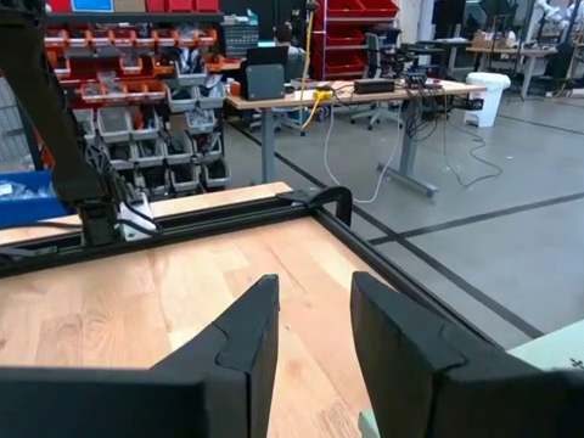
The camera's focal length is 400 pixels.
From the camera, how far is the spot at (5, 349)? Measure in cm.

The depth of the spot at (5, 349) is 42.5 cm.

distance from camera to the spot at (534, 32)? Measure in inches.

The spot at (534, 32) lies at roughly 225.4 in from the camera.

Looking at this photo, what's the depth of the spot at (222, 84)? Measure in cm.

The spot at (222, 84) appears at a camera distance of 215.7 cm.

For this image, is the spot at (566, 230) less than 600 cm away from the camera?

Yes

